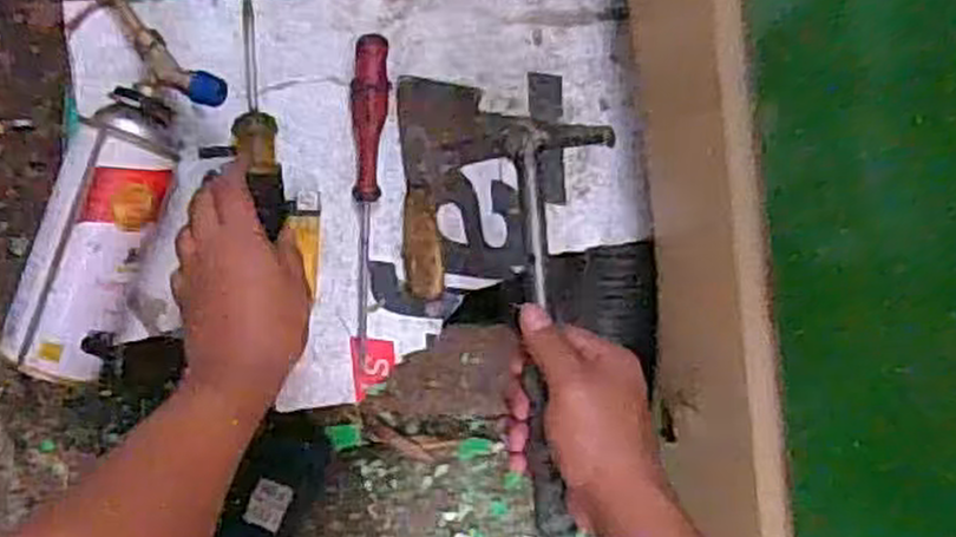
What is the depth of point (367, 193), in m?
0.638
